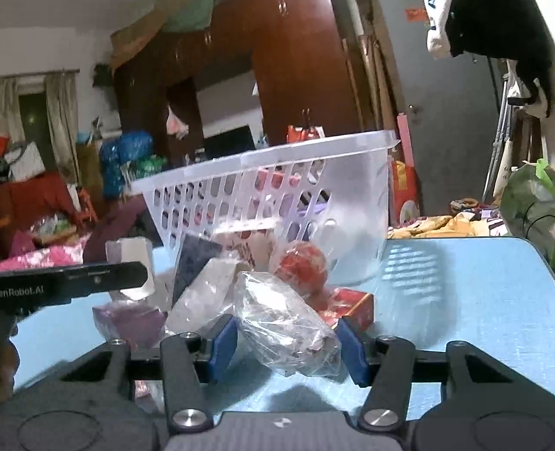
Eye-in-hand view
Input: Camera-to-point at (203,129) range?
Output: 3.6 meters
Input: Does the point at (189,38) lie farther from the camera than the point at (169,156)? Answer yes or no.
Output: No
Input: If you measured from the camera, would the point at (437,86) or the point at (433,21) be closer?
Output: The point at (433,21)
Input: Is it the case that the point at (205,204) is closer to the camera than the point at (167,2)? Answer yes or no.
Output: Yes
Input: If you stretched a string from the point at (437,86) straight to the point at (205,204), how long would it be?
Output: 2.5 meters
